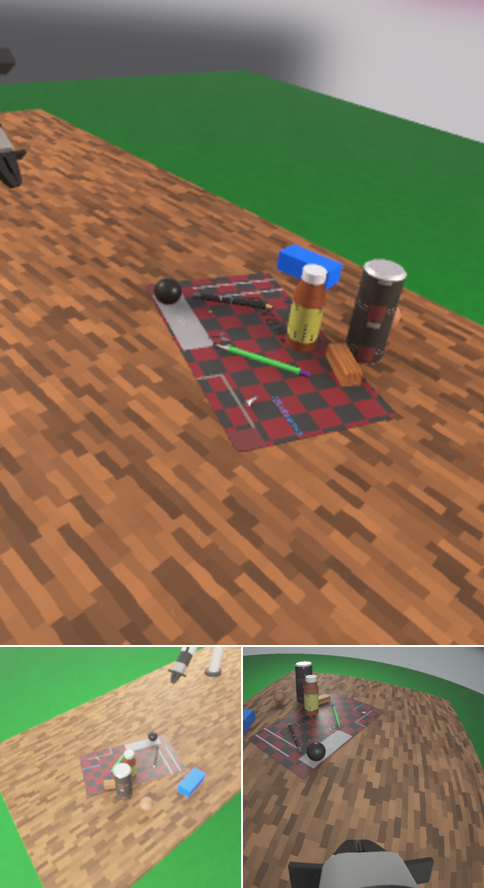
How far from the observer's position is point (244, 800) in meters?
0.276

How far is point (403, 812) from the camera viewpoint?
31.8cm

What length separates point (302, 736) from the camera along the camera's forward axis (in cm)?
42.3

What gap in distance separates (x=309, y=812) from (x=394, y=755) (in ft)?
0.773

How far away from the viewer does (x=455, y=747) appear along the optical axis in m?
0.500

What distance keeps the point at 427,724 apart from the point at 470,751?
165mm

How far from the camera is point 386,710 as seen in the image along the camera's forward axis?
58.3 cm

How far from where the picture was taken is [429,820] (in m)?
0.313

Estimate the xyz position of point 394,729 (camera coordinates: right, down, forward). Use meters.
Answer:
(0.090, -0.107, 0.505)

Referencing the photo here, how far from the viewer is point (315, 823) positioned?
27.6cm

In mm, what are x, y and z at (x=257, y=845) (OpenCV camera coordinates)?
(-161, 122, 228)

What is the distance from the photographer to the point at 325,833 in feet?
0.877

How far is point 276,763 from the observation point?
35.1 cm

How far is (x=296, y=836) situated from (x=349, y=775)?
0.161 m

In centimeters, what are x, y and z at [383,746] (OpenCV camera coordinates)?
(4.9, -5.1, 44.1)

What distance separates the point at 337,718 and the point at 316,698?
0.268 ft
